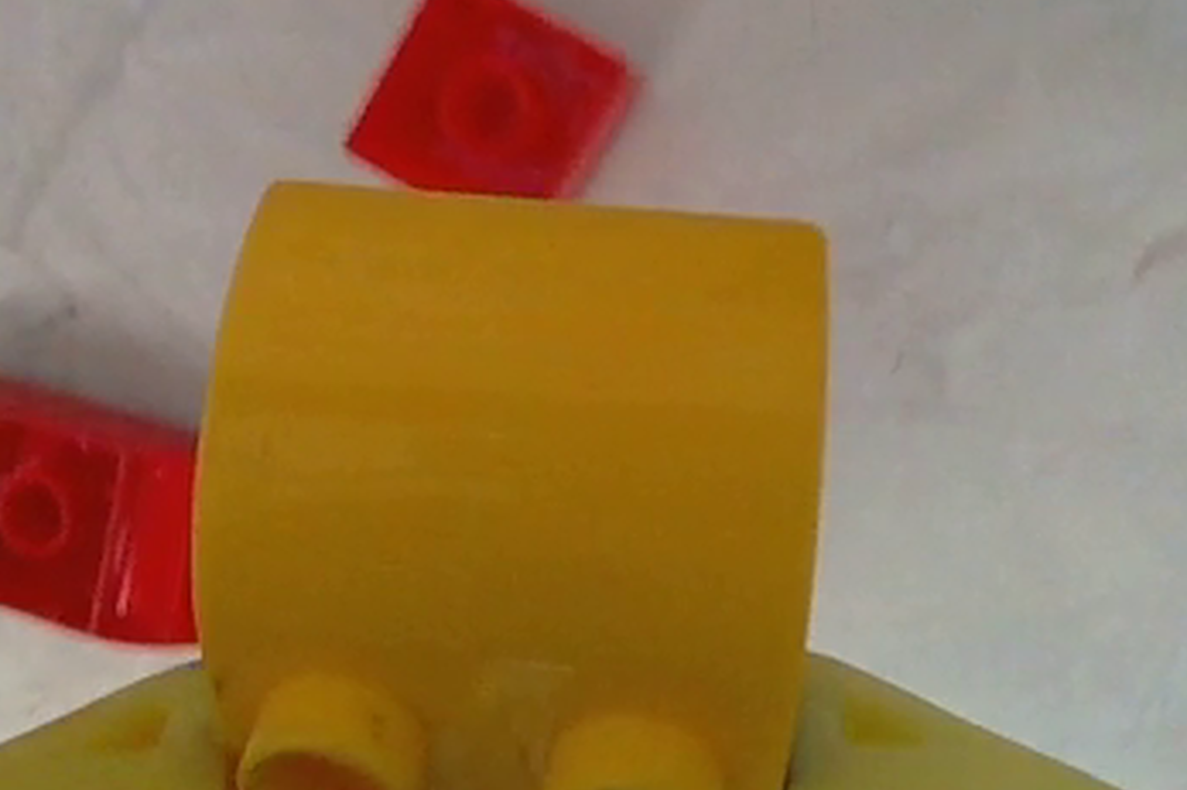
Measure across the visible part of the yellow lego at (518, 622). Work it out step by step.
Real span ≈ 3.3 cm
Edges: (195, 596), (802, 646)
Span in the image = sqrt((802 - 195)^2 + (646 - 596)^2) = 609 px
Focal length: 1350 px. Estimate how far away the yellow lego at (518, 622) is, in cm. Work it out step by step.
Distance = focal length * real span / span in the image = 1350 * 3.3 / 609 = 7.3 cm
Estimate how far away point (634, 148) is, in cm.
21.0
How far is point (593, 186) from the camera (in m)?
0.21
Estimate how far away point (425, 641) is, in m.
0.07
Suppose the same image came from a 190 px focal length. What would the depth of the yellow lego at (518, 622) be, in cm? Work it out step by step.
Distance = focal length * real span / span in the image = 190 * 3.3 / 609 = 1.0 cm
